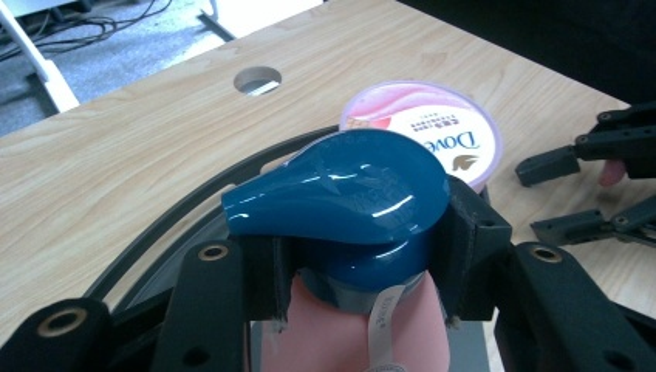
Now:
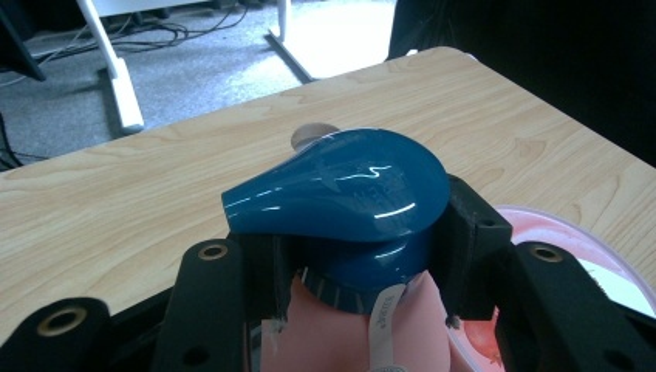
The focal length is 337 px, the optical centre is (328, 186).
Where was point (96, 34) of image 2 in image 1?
[16, 38]
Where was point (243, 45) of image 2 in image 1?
[178, 29]
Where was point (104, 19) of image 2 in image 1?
[19, 20]
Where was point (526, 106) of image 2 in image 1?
[430, 28]
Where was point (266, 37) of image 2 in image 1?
[200, 18]
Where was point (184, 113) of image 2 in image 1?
hidden
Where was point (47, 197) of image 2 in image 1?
[26, 159]
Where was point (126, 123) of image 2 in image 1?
hidden
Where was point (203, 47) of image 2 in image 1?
[136, 36]
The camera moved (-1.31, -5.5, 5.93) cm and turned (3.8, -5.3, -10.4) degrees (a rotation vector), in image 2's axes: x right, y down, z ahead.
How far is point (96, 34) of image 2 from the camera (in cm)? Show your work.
Same point in image 1: (16, 38)
Lens distortion: small
Corrected for the turn = (16, 38) rotated by (-3.8, 5.3, 10.4) degrees = (103, 28)
Shift in x = 103 - 96 = 7 px, too small to triangulate
Depth by eye ≈ 121.2 cm
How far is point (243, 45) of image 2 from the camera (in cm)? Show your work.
Same point in image 1: (178, 29)
Lens distortion: small
Corrected for the turn = (178, 29) rotated by (-3.8, 5.3, 10.4) degrees = (244, 40)
Shift in y = 40 - 45 = -5 px, too small to triangulate
Depth by eye ≈ 160.2 cm
